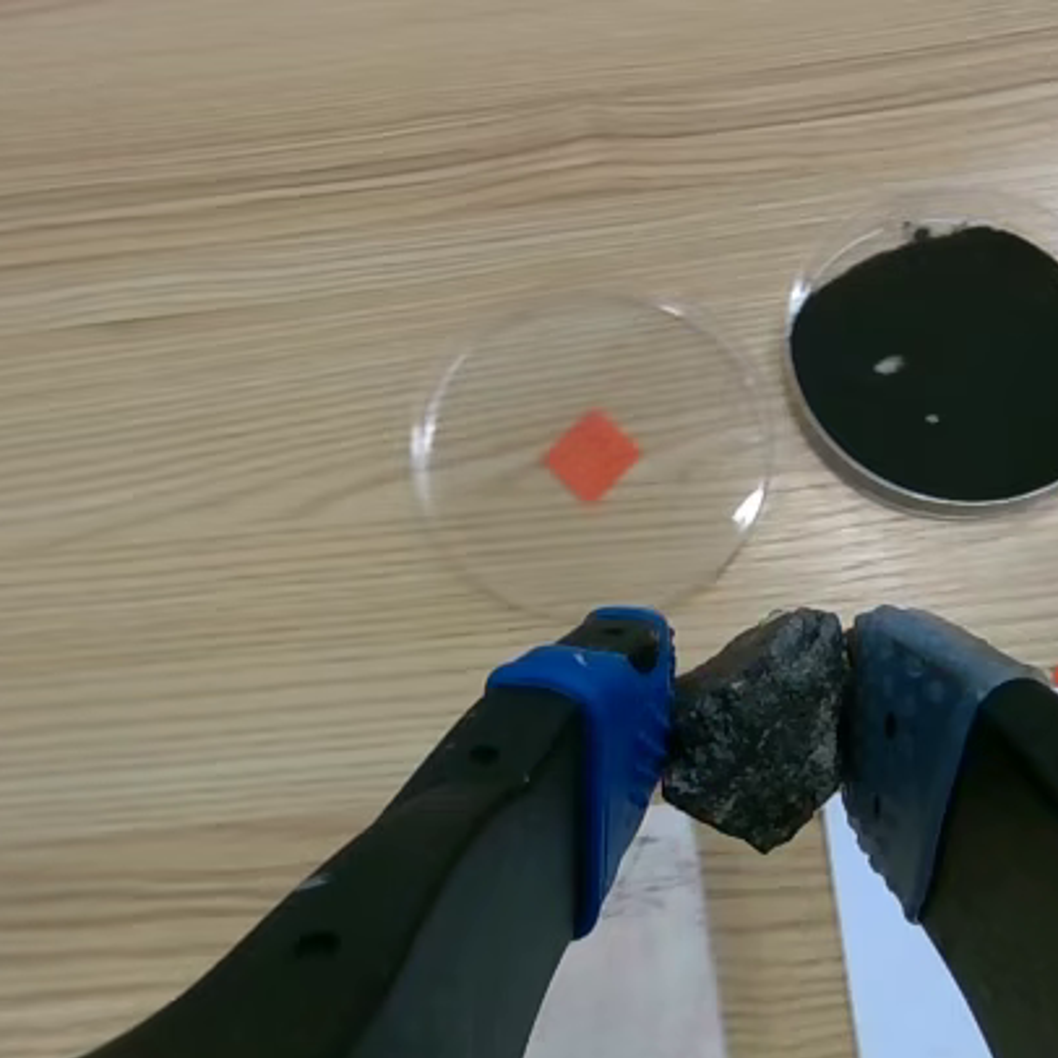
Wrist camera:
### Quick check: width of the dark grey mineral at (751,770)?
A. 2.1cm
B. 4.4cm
A. 2.1cm

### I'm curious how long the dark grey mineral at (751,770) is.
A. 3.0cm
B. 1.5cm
A. 3.0cm

